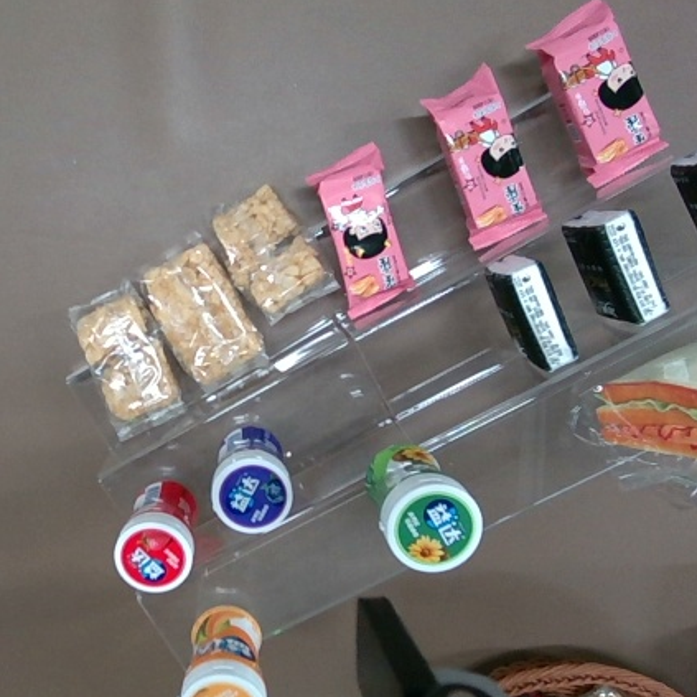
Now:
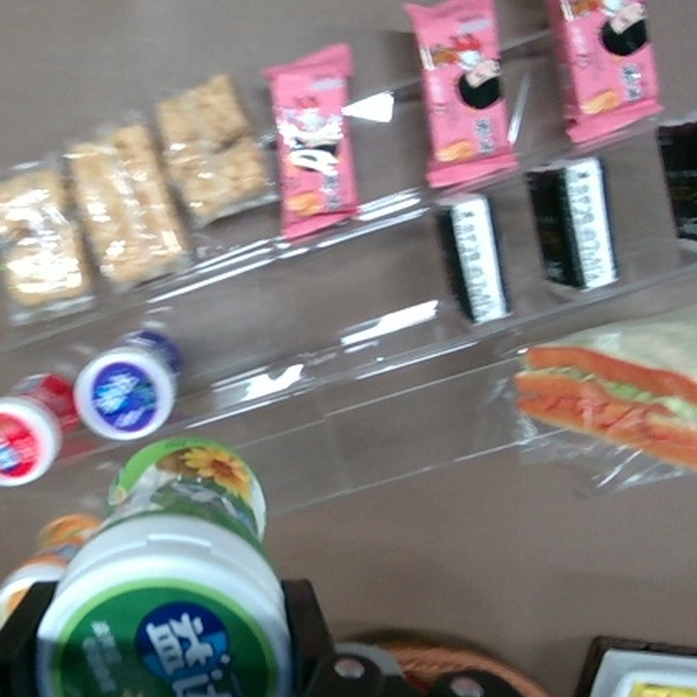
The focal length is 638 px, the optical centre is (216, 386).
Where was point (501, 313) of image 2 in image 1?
[570, 358]
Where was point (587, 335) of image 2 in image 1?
[654, 366]
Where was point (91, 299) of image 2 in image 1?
[182, 404]
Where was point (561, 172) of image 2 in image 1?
[601, 228]
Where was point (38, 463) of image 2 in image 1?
[184, 567]
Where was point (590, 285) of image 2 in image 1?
[646, 319]
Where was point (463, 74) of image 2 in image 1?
[486, 151]
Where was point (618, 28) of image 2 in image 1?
[614, 87]
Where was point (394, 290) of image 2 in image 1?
[453, 343]
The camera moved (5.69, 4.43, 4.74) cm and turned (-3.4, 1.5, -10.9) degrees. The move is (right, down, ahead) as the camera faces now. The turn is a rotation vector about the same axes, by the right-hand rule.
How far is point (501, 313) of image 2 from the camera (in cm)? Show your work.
Match in image 1: (570, 358)
Lens distortion: small
Without the rotation = (570, 358) rotated by (3.4, -1.5, 10.9) degrees = (551, 386)
Disparity in y = 386 − 313 = 73 px
Pixels from centre = 386 − 386 = 0 px
Depth = (focal length × move down − pixels from centre × move ahead) / disparity = (638 × 4.43 − 0 × 4.74) / 73 = (2826.34 − 0) / 73 = 2826.34 / 73 = 38.7 cm
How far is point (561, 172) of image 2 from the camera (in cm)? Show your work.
Match in image 1: (601, 228)
Lens distortion: small
Without the rotation = (601, 228) rotated by (3.4, -1.5, 10.9) degrees = (610, 265)
Disparity in y = 265 − 172 = 93 px
Pixels from centre = 265 − 386 = -121 px
Depth = (focal length × move down − pixels from centre × move ahead) / disparity = (638 × 4.43 − (-121) × 4.74) / 93 = (2826.34 − (-573.54)) / 93 = 3399.88 / 93 = 36.6 cm
